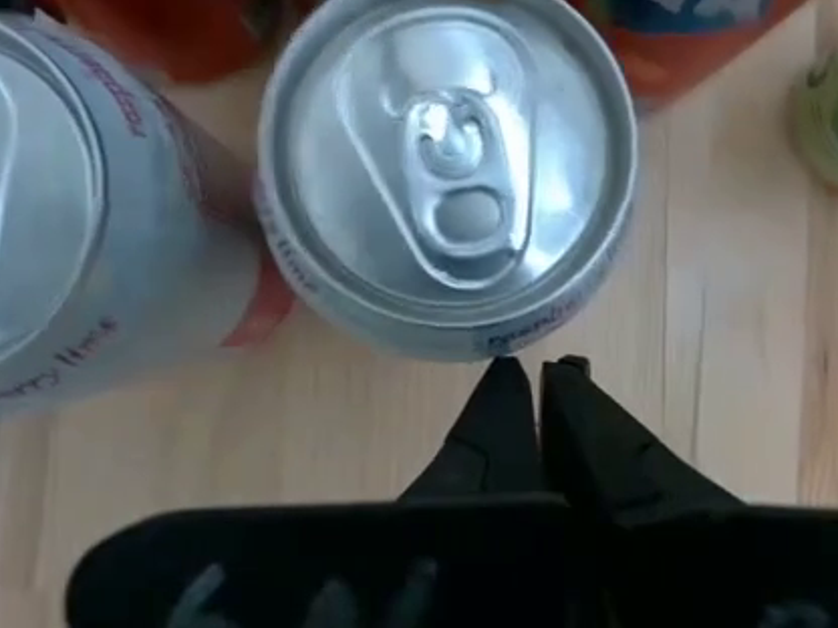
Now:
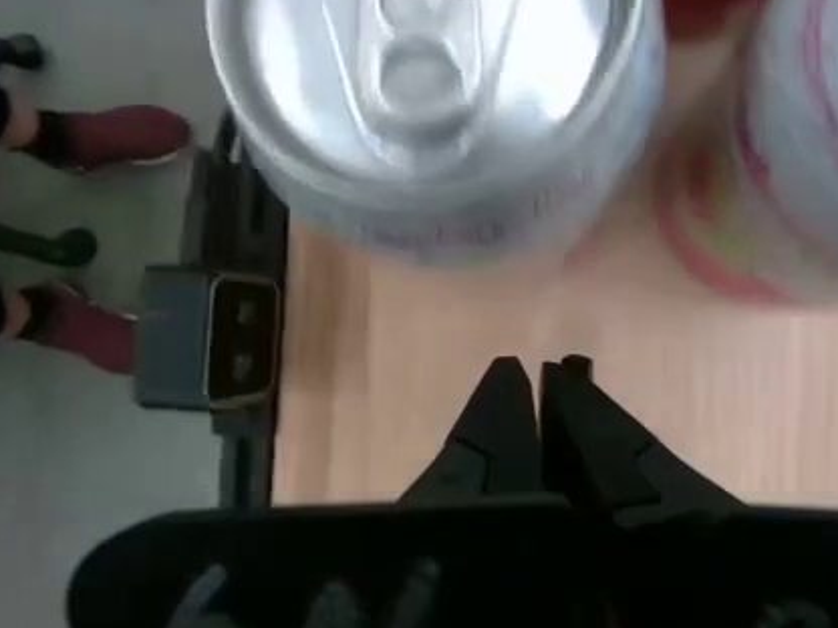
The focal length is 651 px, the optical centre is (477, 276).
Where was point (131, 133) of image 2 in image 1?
out of view
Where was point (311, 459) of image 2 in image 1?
[17, 483]
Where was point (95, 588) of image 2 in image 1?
on the gripper
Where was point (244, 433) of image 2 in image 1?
out of view
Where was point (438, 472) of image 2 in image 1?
on the gripper
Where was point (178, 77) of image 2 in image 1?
out of view
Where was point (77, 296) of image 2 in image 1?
out of view
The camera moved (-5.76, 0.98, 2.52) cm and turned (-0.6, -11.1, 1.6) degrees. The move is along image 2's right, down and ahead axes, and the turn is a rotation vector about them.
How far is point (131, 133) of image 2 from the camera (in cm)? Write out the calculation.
In image 1: out of view, so can't triangulate
Depth ≈ 113.1 cm
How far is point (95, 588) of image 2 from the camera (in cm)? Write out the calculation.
In image 1: it moves with the camera, so can't triangulate
Depth ≈ 3.4 cm
